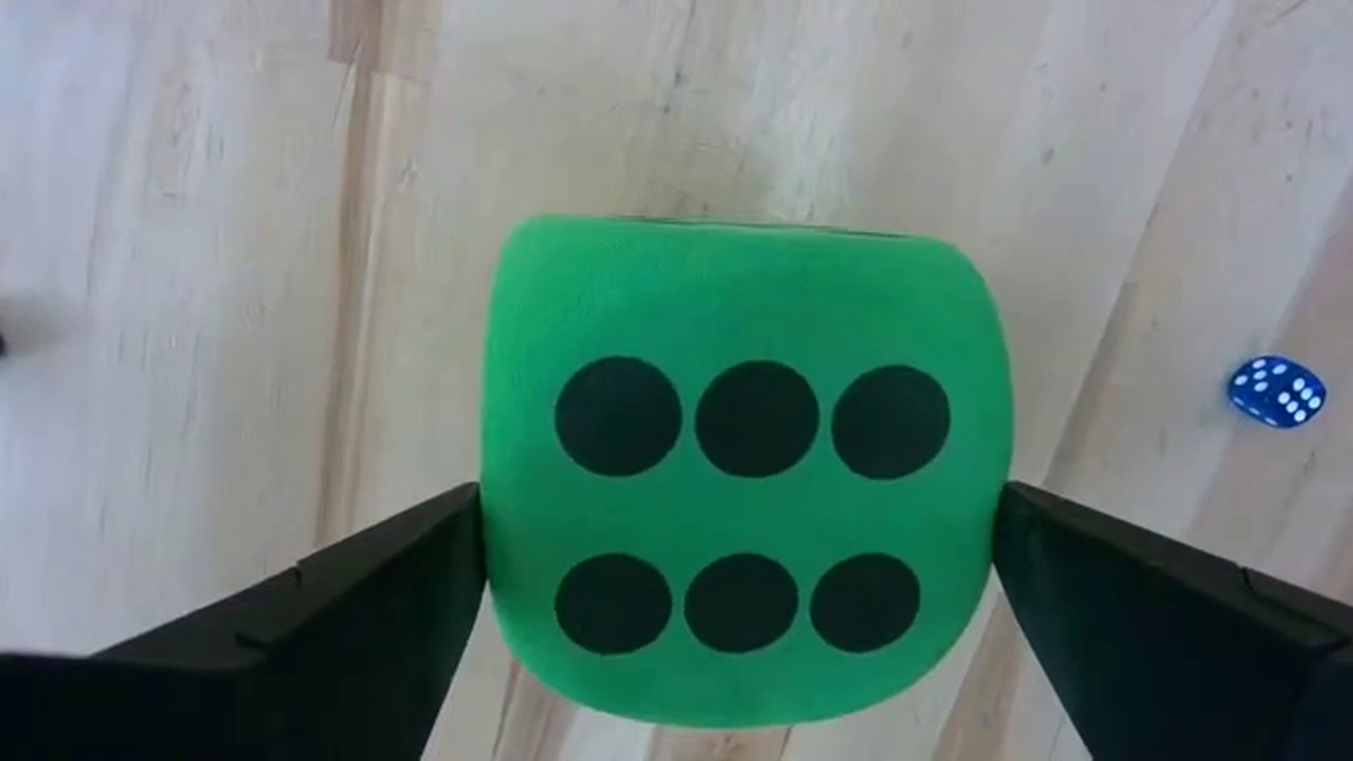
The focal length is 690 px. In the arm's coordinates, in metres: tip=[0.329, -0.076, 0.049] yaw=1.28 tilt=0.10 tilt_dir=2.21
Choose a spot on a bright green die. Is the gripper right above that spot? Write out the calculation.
Bright green die: at (738, 487)
Spot straight below the gripper: (746, 505)
Offset right in the image ≈ -0.003 m
Offset up in the image ≈ 0.010 m
Image right, in the arm's axes = (cos(yaw), sin(yaw)) = (cos(1.28), sin(1.28)) = (0.287, 0.958)
Image up, in the arm's axes = (-sin(yaw), cos(yaw)) = (-0.958, 0.287)
Move = offset right * image right + offset up * image up = -0.003 * (0.287, 0.958) + 0.010 * (-0.958, 0.287) = (-0.010, 0.000) m
New position = tip + move = (0.329, -0.076) + (-0.010, 0.000) = (0.319, -0.076) m
Distance to move = sqrt((-0.010)^2 + 0.000^2) = 0.010 m
Lined up (within 0.02 m)? 0.010 < 0.02, so yes
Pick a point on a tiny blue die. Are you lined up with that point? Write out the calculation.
Tiny blue die: at (1275, 390)
Spot straight below the gripper: (746, 505)
Offset right in the image ≈ 0.146 m
Offset up in the image ≈ 0.001 m
Image right, in the arm's axes = (cos(yaw), sin(yaw)) = (cos(1.28), sin(1.28)) = (0.287, 0.958)
Image up, in the arm's axes = (-sin(yaw), cos(yaw)) = (-0.958, 0.287)
Move = offset right * image right + offset up * image up = 0.146 * (0.287, 0.958) + 0.001 * (-0.958, 0.287) = (0.041, 0.140) m
New position = tip + move = (0.329, -0.076) + (0.041, 0.140) = (0.370, 0.064) m
Distance to move = sqrt(0.041^2 + 0.140^2) = 0.146 m
Lined up (within 0.02 m)? 0.146 >= 0.02, so no
